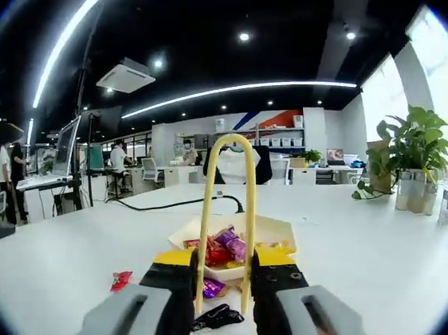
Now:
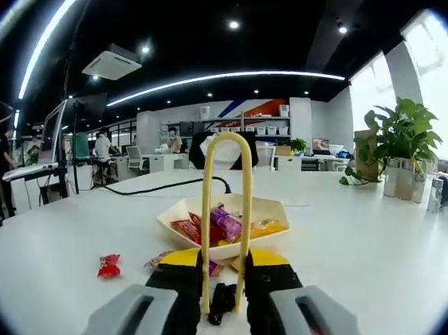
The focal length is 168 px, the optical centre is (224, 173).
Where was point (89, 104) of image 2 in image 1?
[104, 116]
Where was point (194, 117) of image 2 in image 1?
[210, 129]
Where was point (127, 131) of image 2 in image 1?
[143, 143]
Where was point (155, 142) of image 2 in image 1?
[171, 154]
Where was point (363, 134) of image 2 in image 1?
[375, 146]
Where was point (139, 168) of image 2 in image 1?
[154, 180]
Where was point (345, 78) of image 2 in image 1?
[357, 85]
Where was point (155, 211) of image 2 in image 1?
[167, 228]
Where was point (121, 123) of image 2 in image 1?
[136, 135]
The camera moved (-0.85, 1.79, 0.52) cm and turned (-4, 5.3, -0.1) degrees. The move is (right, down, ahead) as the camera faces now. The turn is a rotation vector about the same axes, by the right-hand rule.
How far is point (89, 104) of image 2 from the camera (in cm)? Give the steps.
Same point in image 1: (104, 116)
Lens distortion: too large to triangulate
Depth ~ 124.4 cm
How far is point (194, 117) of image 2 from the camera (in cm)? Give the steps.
Same point in image 1: (210, 129)
Lens distortion: small
Without the rotation = (210, 129) rotated by (4, -5.3, 0.1) degrees = (194, 116)
Parallax in y = 116 - 117 = -1 px, too small to triangulate
Depth ~ 534.4 cm
